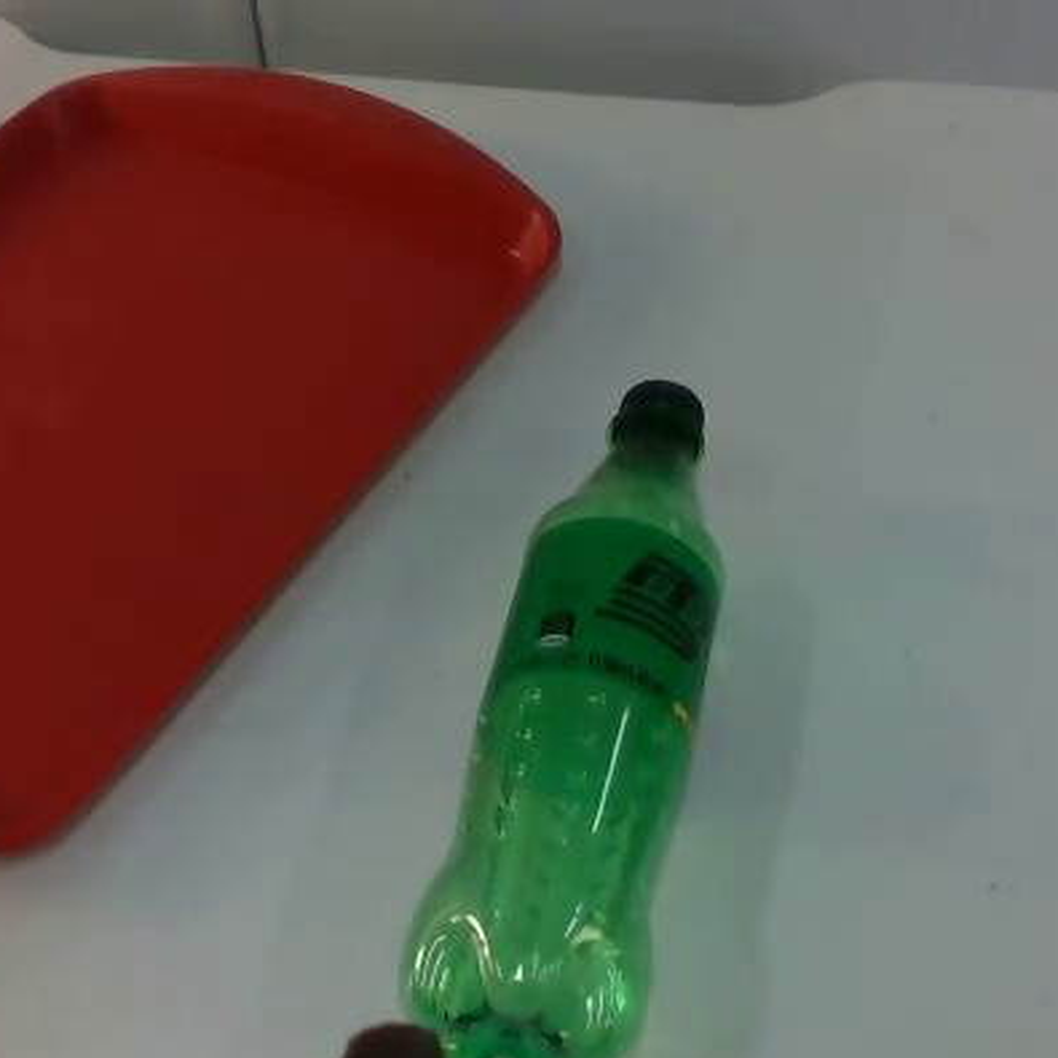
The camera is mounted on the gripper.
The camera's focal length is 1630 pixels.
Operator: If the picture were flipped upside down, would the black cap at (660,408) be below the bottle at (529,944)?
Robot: yes
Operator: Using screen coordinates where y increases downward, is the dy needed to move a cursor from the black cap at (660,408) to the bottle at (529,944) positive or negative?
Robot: positive
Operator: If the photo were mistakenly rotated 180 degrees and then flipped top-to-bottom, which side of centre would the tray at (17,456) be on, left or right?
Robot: right
